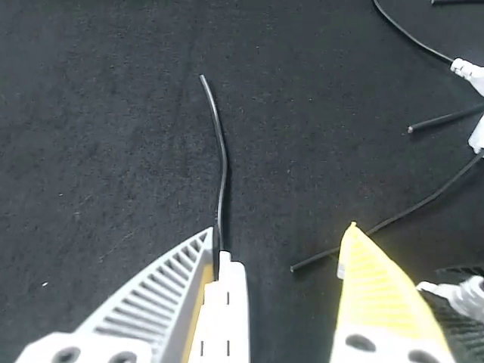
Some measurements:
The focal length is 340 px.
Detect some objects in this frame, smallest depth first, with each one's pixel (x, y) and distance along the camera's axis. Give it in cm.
white cable connector: [221, 335], 15.1 cm
white cable connector: [476, 141], 20.2 cm
white cable connector: [474, 74], 22.0 cm
black cable: [457, 116], 22.3 cm
black cable: [439, 56], 24.3 cm

